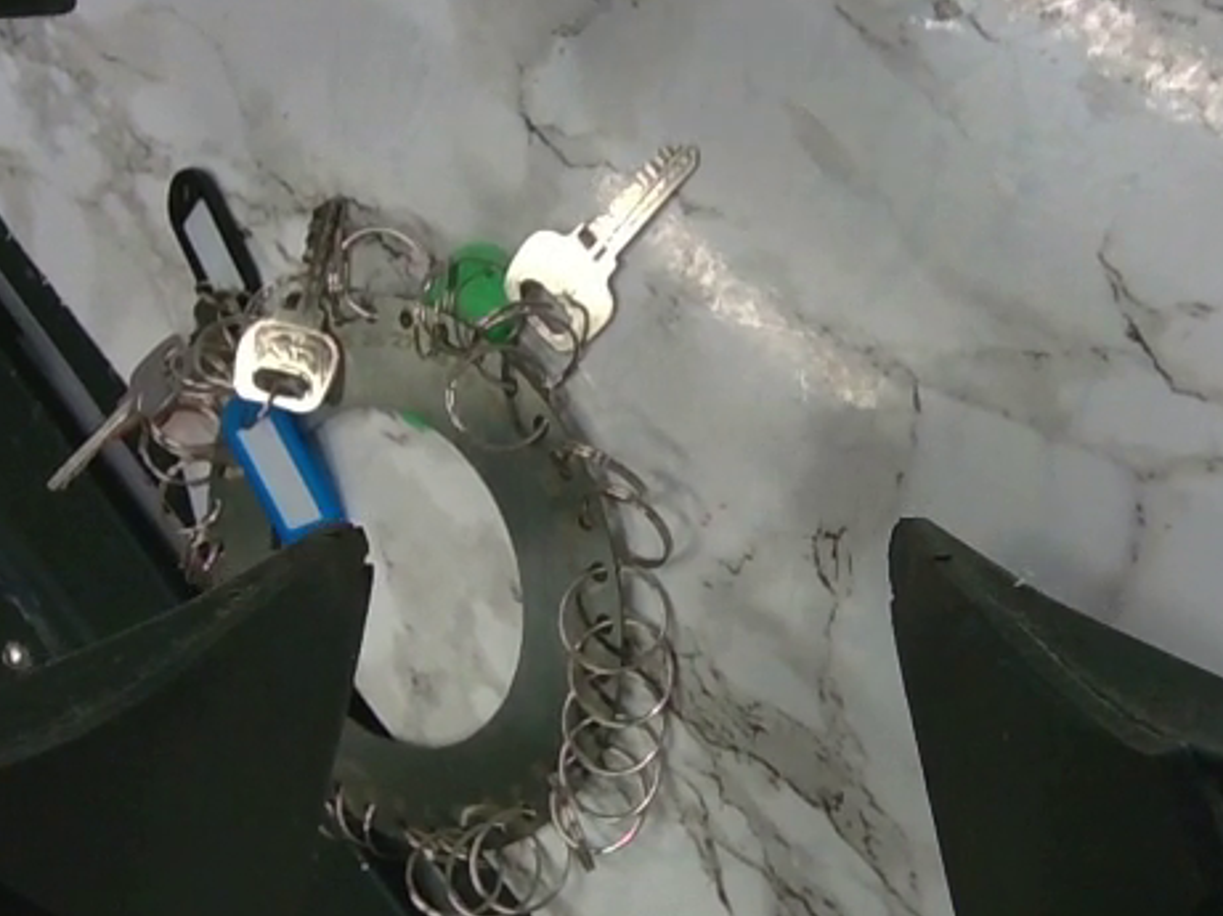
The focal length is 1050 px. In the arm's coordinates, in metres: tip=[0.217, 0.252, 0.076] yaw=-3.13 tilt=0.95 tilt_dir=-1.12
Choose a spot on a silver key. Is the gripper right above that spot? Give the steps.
Silver key: at (571, 266)
Going straight down, the gripper lands at: (800, 492)
Offset right in the image ≈ -0.051 m
Offset up in the image ≈ 0.047 m
Image right, in the arm's axes = (cos(yaw), sin(yaw)) = (cos(-3.13), sin(-3.13)) = (-1.000, -0.012)
Image up, in the arm's axes = (-sin(yaw), cos(yaw)) = (0.012, -1.000)
Move = offset right × image right + offset up × image up = -0.051 × (-1.000, -0.012) + 0.047 × (0.012, -1.000) = (0.052, -0.046) m
New position = tip + move = (0.217, 0.252) + (0.052, -0.046) = (0.269, 0.206) m
Distance to move = √(0.052² + (-0.046)²) = 0.069 m
Lined up (within 0.02 m)? 0.069 ≥ 0.02, so no
